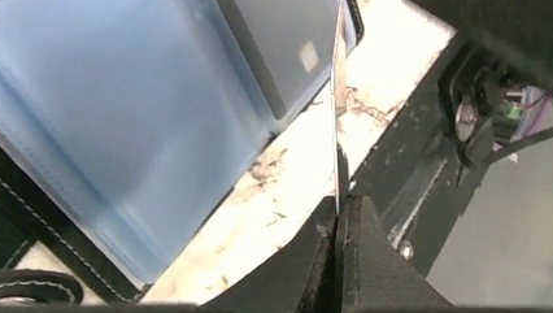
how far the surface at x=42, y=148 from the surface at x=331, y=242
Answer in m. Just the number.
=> 0.084
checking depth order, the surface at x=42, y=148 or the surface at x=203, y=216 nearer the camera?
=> surface at x=42, y=148
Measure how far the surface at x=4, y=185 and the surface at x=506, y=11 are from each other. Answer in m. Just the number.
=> 0.127
